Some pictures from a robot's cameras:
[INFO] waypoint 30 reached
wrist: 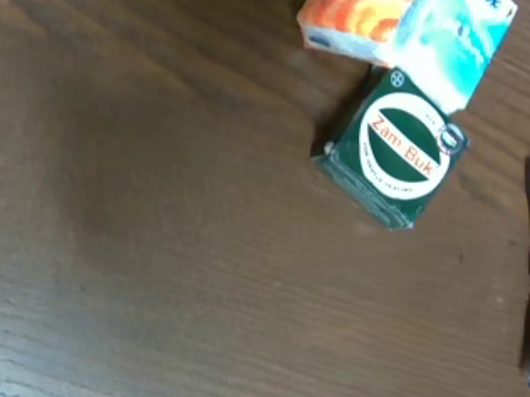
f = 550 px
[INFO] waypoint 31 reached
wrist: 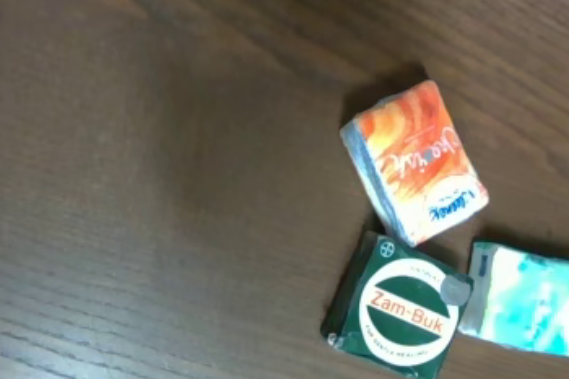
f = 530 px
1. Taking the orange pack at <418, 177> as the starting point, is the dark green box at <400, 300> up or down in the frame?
down
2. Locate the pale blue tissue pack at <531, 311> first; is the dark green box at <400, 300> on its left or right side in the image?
left
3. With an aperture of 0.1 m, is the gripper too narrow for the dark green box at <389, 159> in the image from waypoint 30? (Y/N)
N
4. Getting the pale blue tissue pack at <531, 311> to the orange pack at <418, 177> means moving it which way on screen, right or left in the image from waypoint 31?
left
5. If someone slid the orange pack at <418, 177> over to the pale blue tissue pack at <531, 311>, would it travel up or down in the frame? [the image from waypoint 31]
down
